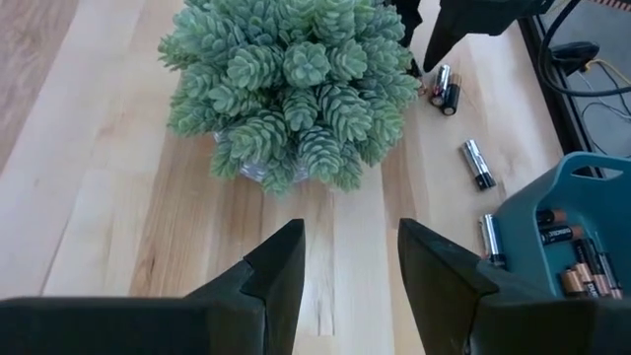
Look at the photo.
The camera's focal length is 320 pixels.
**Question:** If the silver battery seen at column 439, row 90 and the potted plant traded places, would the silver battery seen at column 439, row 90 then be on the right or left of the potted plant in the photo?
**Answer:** Left

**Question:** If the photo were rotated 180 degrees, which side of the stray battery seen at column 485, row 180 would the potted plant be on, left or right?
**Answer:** Right

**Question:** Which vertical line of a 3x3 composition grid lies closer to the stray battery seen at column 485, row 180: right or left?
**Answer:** Right

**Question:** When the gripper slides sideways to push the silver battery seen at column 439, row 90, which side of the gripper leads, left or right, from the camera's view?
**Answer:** Right

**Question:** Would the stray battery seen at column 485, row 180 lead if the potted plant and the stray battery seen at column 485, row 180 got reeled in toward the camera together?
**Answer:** No

